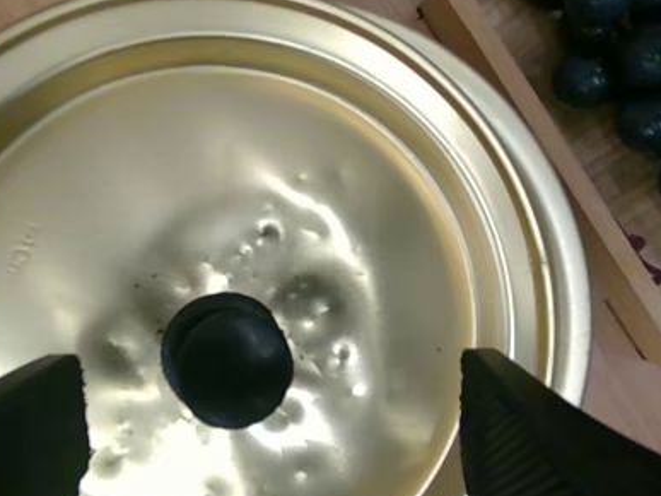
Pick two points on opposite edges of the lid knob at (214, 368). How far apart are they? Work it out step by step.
Actual span ~ 2.5 cm
Opposite edges: (175, 392), (281, 329)
Span in the image = sqrt((281 - 175)**2 + (392 - 329)**2) = 123 px
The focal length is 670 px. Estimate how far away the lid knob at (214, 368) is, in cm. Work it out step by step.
Distance = focal length * actual span / span in the image = 670 * 2.5 / 123 = 13.6 cm
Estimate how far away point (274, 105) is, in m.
0.165
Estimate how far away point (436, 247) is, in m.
0.171
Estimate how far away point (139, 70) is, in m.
0.157
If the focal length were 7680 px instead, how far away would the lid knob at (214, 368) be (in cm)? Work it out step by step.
Distance = focal length * actual span / span in the image = 7680 * 2.5 / 123 = 156.1 cm
